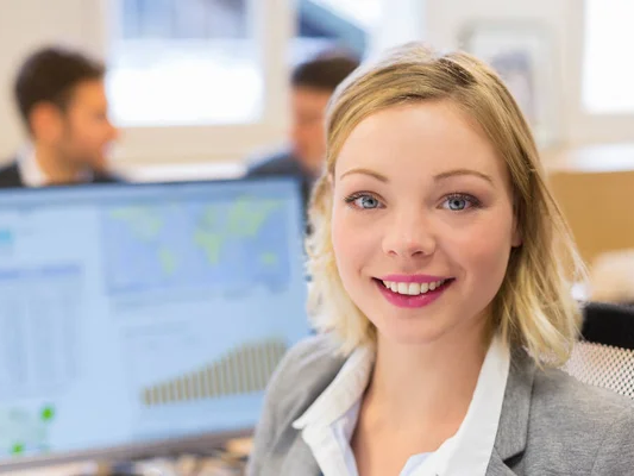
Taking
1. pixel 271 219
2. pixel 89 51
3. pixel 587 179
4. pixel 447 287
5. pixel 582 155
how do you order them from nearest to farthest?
pixel 447 287
pixel 271 219
pixel 587 179
pixel 89 51
pixel 582 155

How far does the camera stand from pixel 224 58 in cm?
321

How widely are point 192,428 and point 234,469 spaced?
0.42 ft

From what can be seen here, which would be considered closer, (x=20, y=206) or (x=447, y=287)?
(x=447, y=287)

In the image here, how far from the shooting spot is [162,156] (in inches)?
121

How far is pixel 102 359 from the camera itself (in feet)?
3.69

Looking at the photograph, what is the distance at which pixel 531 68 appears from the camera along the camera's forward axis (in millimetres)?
3545

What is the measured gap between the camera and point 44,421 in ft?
3.58

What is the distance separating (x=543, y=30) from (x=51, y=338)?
2.99 metres

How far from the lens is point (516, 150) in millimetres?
803

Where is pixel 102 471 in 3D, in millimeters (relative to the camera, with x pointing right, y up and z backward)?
(-330, -360, -1233)

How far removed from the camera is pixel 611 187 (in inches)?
93.5

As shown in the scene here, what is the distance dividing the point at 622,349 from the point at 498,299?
13 centimetres

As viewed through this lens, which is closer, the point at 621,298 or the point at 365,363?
the point at 365,363

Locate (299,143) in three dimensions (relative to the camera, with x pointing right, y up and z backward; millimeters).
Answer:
(-59, 311, -2644)

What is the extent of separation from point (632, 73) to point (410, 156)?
344 centimetres

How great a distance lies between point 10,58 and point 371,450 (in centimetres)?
236

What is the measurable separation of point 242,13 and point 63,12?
708 millimetres

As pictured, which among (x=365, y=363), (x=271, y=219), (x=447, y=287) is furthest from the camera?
(x=271, y=219)

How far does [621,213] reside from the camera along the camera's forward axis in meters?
2.39

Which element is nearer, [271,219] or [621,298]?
[271,219]

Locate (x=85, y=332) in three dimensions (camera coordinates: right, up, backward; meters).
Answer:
(-0.32, -0.13, -1.12)

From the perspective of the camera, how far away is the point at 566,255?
0.88 meters
